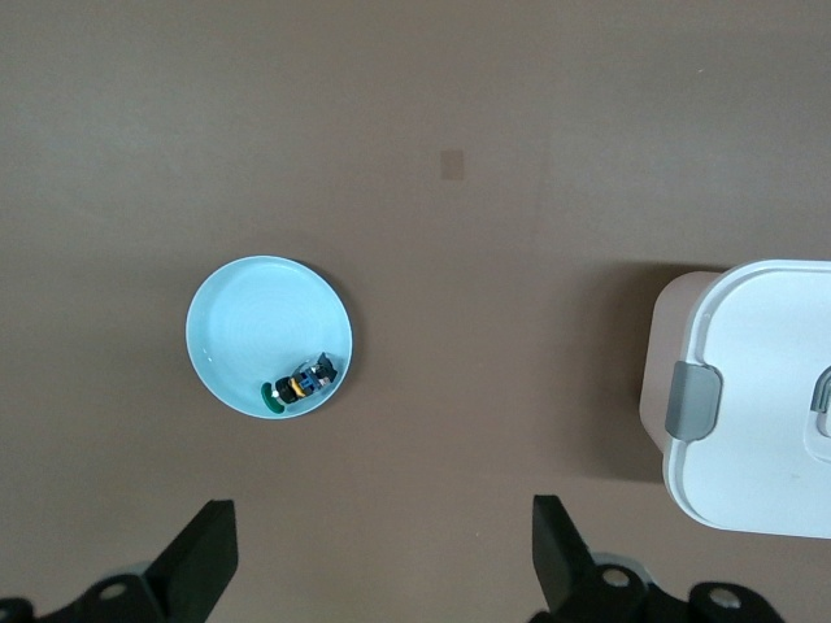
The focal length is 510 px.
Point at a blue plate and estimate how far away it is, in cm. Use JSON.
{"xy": [264, 314], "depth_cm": 56.5}
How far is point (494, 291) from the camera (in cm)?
55.0
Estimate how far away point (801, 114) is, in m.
0.50
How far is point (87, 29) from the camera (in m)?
0.52
